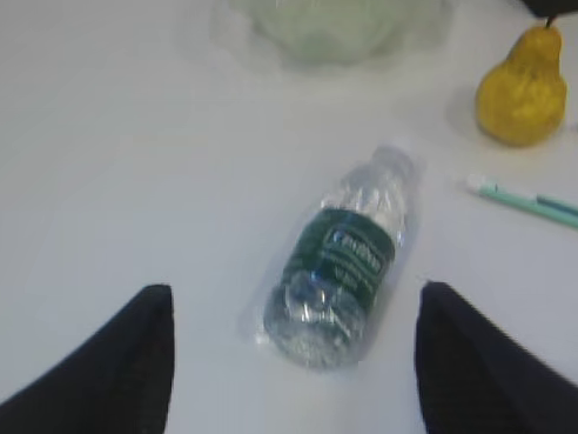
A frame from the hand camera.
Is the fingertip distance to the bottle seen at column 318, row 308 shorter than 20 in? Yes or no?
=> Yes.
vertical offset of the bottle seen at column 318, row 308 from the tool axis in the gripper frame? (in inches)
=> down: 4.8
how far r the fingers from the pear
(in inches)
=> 15.0
